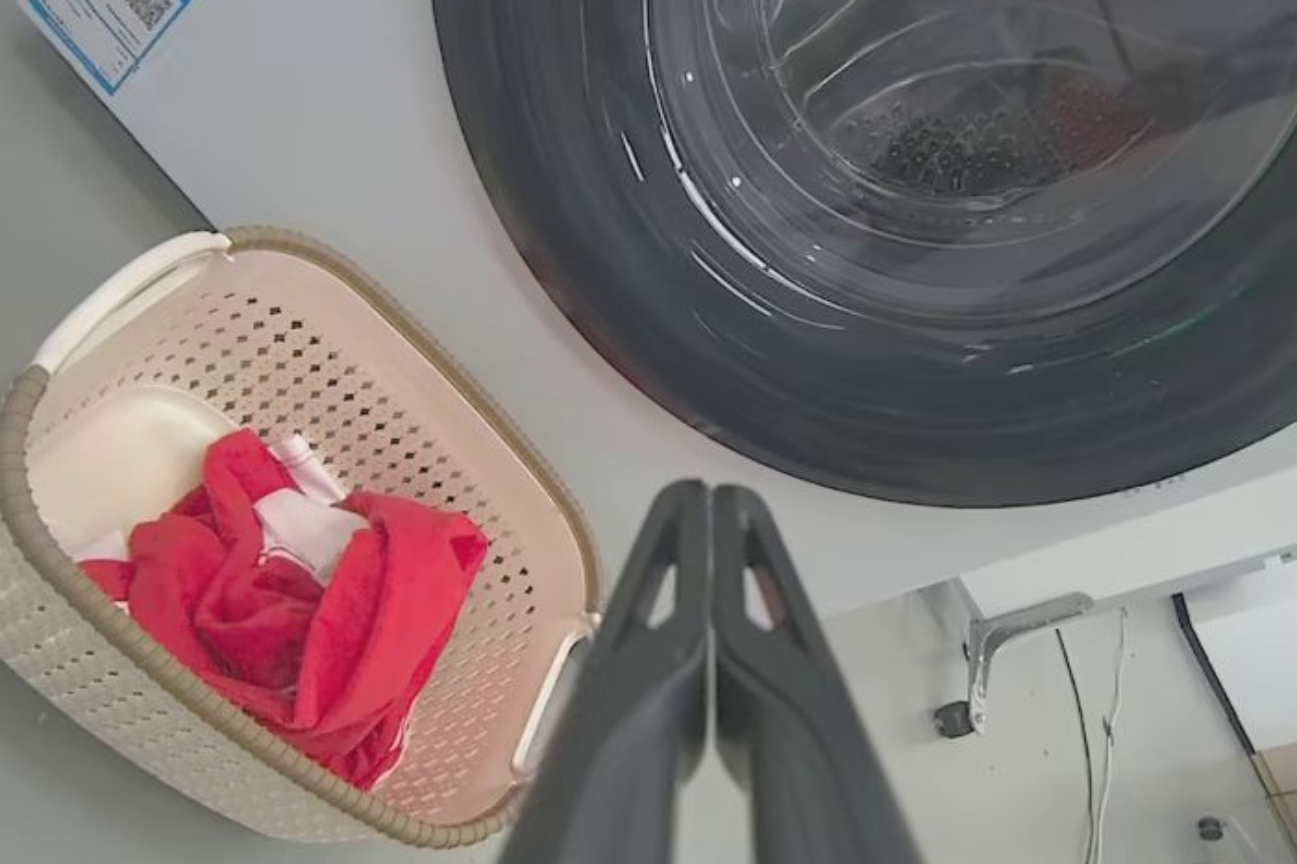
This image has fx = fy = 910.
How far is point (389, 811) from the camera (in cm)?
35.5
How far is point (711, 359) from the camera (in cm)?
45.2
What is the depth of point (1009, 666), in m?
1.548
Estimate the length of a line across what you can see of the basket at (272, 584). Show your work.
True size ≈ 22.4 cm
Opposite edges: (140, 765), (441, 355)
Apparent size = √((441 - 140)² + (765 - 355)²) = 509 px
